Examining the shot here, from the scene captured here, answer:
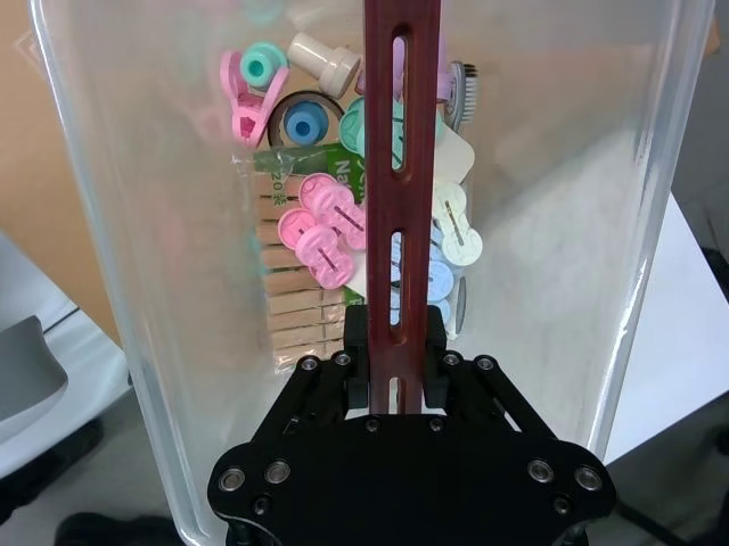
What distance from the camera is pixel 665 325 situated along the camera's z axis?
1.492ft

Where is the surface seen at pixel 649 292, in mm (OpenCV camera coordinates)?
(288, 19, 443)

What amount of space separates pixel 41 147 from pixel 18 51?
0.08 m

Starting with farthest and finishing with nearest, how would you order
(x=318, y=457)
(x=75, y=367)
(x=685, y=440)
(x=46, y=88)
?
(x=685, y=440) > (x=75, y=367) > (x=46, y=88) > (x=318, y=457)

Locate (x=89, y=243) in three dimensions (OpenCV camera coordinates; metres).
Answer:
(-0.263, -0.029, 0.427)

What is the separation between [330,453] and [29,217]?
0.44 metres

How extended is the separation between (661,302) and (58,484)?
128.9 cm

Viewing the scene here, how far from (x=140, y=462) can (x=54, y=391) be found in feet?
2.47

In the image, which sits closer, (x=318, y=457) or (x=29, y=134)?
(x=318, y=457)

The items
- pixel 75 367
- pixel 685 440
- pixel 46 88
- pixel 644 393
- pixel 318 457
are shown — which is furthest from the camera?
pixel 685 440

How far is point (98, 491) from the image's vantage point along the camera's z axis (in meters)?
1.09

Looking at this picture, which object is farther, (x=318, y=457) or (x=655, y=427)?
(x=655, y=427)

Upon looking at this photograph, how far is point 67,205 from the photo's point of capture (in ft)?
1.36

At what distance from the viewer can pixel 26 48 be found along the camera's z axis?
36.9 centimetres

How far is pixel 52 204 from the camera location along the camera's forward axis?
0.41 meters

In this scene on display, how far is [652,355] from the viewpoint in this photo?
0.46 m

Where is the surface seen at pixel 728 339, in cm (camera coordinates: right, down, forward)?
(38.5, 6.9, 46.5)

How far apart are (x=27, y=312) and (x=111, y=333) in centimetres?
20.8

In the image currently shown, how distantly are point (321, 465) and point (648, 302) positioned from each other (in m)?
0.45

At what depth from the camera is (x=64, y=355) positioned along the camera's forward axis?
23.91 inches

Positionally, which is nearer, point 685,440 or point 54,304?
point 54,304

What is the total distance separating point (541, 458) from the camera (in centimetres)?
10.9

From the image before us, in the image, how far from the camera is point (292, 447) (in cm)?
11.5
